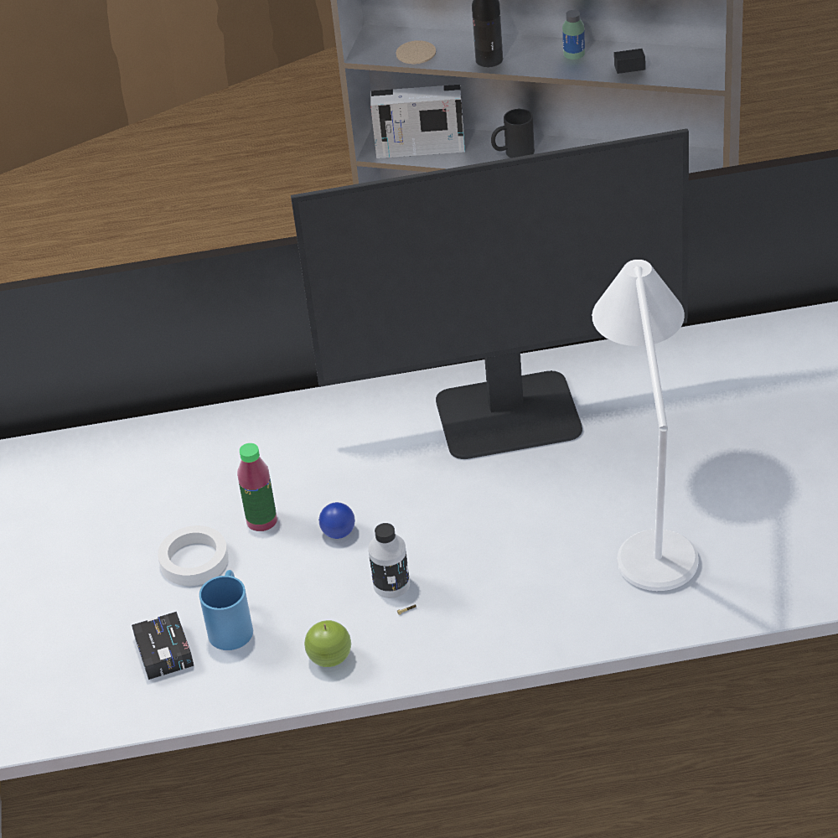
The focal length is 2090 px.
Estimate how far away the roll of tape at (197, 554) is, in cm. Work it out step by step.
Real size ≈ 10.5 cm
Edge pixels: (159, 562), (226, 549)
Size in pixels = √((226 - 159)² + (562 - 549)²) = 68 px
Depth = focal length · real size / size in pixels = 2090 · 10.5 / 68 = 322.7 cm
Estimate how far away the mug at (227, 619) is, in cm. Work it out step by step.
Real size ≈ 10.9 cm
Edge pixels: (218, 576), (234, 648)
Size in pixels = √((234 - 218)² + (648 - 576)²) = 74 px
Depth = focal length · real size / size in pixels = 2090 · 10.9 / 74 = 307.9 cm
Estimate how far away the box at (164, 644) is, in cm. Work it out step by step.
Real size ≈ 7.1 cm
Edge pixels: (139, 652), (185, 638)
Size in pixels = √((185 - 139)² + (652 - 638)²) = 48 px
Depth = focal length · real size / size in pixels = 2090 · 7.1 / 48 = 309.1 cm
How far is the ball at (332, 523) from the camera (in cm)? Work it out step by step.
Real size ≈ 5.3 cm
Edge pixels: (324, 532), (349, 508)
Size in pixels = √((349 - 324)² + (532 - 508)²) = 35 px
Depth = focal length · real size / size in pixels = 2090 · 5.3 / 35 = 316.5 cm
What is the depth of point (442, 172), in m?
3.091
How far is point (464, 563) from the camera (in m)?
3.200
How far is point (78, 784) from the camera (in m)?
3.849
